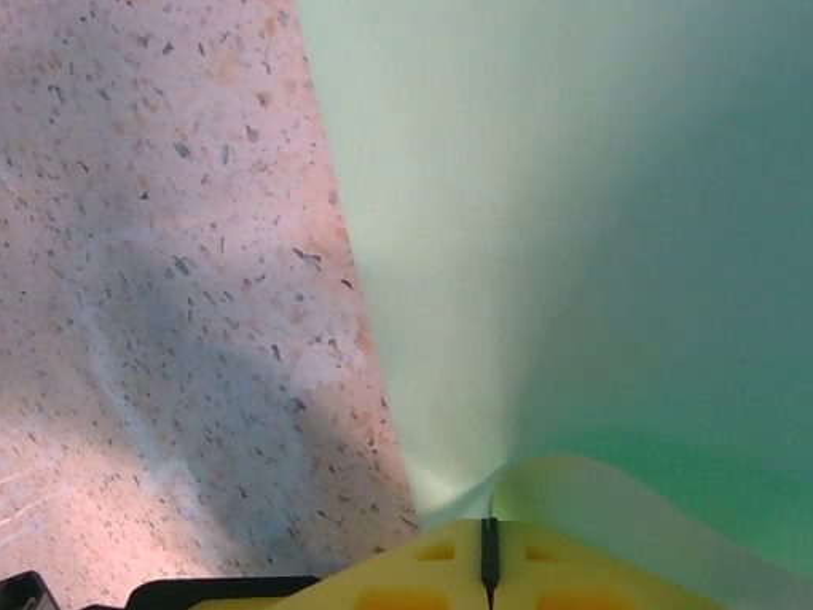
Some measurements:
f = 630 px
Q1. What planar move lines the claw up with the green paper located at (x=667, y=188), no forward motion?
A1. 20 millimeters to the right and 55 millimeters up.

